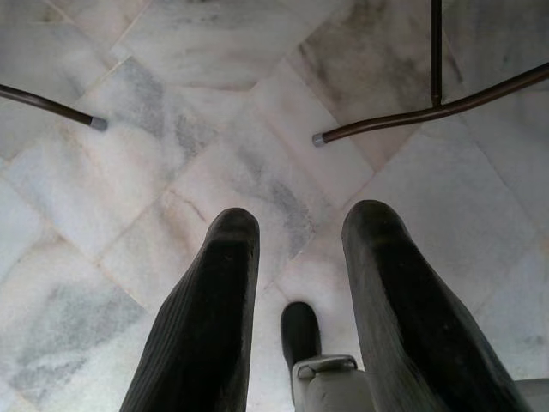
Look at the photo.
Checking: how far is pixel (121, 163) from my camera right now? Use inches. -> 27.3 inches, roughly.
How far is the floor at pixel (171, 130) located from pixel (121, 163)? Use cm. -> roughly 12.2 centimeters
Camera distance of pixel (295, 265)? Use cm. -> I'd estimate 66.9 centimeters.
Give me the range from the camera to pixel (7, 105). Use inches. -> Looks like 28.0 inches.
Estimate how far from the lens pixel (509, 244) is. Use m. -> The depth is 0.690 meters.
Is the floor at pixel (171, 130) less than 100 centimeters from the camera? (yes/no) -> yes
